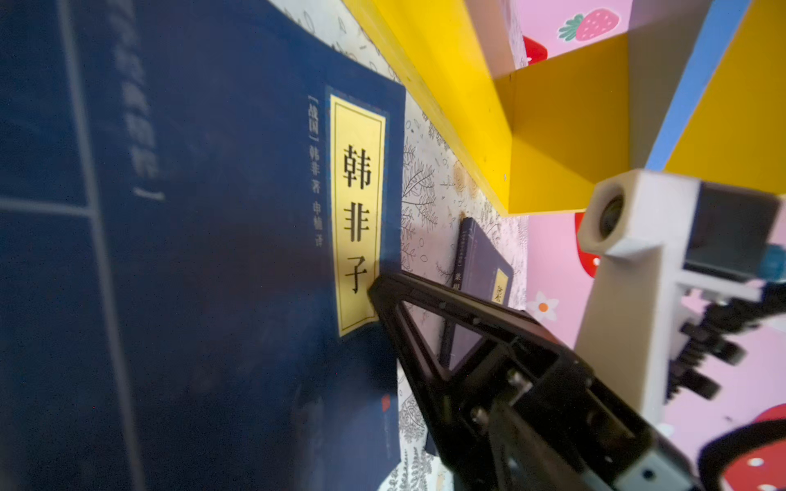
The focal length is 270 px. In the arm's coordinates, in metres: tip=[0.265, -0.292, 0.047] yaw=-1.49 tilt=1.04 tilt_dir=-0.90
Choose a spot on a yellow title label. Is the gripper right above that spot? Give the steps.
Yellow title label: pixel (356, 125)
Going straight down, the gripper lands at: (311, 392)
Error right in the image ≈ 0.015 m
Error up in the image ≈ 0.108 m
Image right, in the arm's axes = (cos(yaw), sin(yaw)) = (cos(-1.49), sin(-1.49)) = (0.081, -0.997)
Image up, in the arm's axes = (-sin(yaw), cos(yaw)) = (0.997, 0.081)
Move = error right × image right + error up × image up = 0.015 × (0.081, -0.997) + 0.108 × (0.997, 0.081) = (0.109, -0.006) m
New position = tip + move = (0.265, -0.292) + (0.109, -0.006) = (0.374, -0.298) m
Length of the move = √(0.109² + (-0.006)²) = 0.109 m
Lined up (within 0.02 m)? 0.109 ≥ 0.02, so no
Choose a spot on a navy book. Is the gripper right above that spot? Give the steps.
Navy book: pixel (203, 144)
Going straight down, the gripper lands at: (311, 392)
Error right in the image ≈ -0.045 m
Error up in the image ≈ 0.081 m
Image right, in the arm's axes = (cos(yaw), sin(yaw)) = (cos(-1.49), sin(-1.49)) = (0.081, -0.997)
Image up, in the arm's axes = (-sin(yaw), cos(yaw)) = (0.997, 0.081)
Move = error right × image right + error up × image up = -0.045 × (0.081, -0.997) + 0.081 × (0.997, 0.081) = (0.077, 0.051) m
New position = tip + move = (0.265, -0.292) + (0.077, 0.051) = (0.342, -0.241) m
Length of the move = √(0.077² + 0.051²) = 0.092 m
Lined up (within 0.02 m)? 0.092 ≥ 0.02, so no
